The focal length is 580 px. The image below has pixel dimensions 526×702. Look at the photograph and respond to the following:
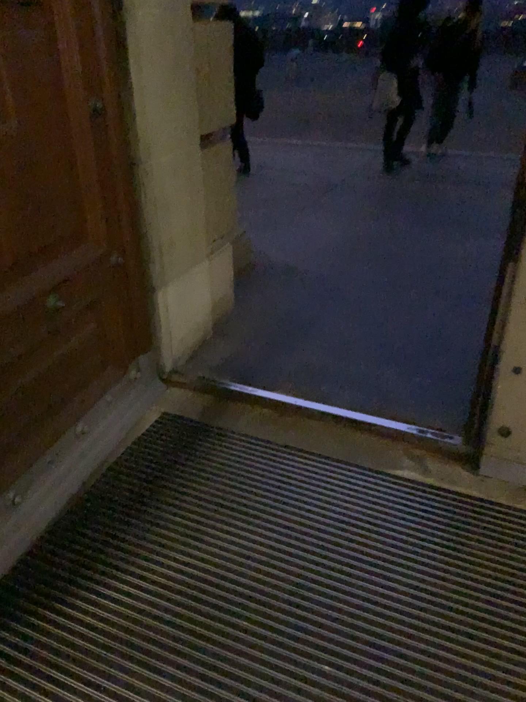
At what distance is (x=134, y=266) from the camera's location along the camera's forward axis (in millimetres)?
2328

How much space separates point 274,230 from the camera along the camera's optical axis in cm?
482

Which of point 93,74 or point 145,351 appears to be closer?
point 93,74

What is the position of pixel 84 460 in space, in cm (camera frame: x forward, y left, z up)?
(213, 65, -43)

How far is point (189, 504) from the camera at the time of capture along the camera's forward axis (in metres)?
2.07

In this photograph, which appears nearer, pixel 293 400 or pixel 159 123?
pixel 159 123

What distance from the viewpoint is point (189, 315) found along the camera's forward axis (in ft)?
9.25

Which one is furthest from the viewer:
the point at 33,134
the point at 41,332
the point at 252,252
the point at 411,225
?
the point at 411,225

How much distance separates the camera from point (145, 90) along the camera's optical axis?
7.13ft

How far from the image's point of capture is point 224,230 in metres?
3.05

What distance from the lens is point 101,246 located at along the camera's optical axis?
2.07 m

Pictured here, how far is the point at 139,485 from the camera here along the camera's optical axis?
2.15 meters

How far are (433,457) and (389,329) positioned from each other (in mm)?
1107

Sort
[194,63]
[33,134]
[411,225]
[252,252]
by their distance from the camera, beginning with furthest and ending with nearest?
[411,225]
[252,252]
[194,63]
[33,134]

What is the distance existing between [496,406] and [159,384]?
142 cm

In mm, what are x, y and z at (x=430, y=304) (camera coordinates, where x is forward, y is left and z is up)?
(3502, -1011, 234)

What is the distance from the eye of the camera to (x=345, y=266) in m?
4.10

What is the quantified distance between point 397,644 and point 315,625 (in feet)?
0.74

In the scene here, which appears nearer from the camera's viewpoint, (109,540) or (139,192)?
(109,540)

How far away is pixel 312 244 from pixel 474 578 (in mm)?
3134

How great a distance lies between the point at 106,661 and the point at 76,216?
132cm

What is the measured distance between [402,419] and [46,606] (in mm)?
1471

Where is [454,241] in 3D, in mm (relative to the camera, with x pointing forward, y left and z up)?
(4496, -1488, 786)
